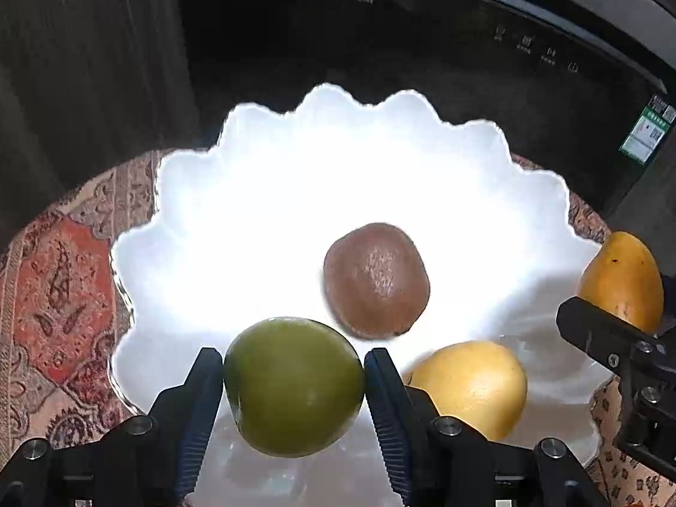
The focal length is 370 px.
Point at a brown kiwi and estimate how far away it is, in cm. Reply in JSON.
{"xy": [377, 280], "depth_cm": 18.4}
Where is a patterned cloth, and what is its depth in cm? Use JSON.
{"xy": [53, 288], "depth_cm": 23.4}
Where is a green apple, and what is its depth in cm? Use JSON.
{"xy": [295, 386], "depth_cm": 9.7}
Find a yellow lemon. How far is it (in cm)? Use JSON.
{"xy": [468, 389], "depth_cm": 14.7}
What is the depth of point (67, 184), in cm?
37.4
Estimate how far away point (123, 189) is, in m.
0.28
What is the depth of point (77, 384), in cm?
19.7
